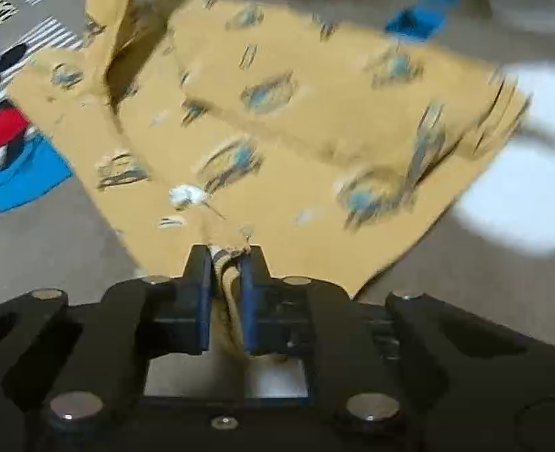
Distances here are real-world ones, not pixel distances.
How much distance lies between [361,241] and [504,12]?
0.614 ft

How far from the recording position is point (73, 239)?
0.242 meters

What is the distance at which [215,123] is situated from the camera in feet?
0.878

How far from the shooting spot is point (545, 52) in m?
0.238

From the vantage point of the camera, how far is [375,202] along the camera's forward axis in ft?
0.681

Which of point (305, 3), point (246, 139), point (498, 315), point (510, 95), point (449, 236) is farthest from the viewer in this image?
point (305, 3)

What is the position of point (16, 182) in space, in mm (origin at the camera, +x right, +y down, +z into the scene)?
(-168, -24, 293)

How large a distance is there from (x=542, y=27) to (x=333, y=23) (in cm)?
13.9

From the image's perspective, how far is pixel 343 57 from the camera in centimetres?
26.9

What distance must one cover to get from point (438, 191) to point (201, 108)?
14.6cm

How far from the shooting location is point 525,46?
0.245 meters

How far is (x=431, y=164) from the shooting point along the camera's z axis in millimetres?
210

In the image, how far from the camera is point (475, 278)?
177mm

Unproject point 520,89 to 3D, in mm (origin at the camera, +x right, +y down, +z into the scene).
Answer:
(122, -62, 222)

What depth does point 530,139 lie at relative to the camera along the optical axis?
208 mm

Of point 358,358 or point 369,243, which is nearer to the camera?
point 358,358

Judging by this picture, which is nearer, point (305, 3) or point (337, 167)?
point (337, 167)

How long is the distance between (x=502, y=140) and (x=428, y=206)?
0.051 metres

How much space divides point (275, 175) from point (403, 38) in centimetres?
12.6

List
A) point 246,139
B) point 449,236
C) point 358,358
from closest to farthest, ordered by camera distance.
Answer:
point 358,358
point 449,236
point 246,139

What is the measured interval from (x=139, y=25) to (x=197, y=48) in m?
0.107

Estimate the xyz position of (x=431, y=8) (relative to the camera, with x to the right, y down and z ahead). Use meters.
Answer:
(0.103, -0.136, 0.292)
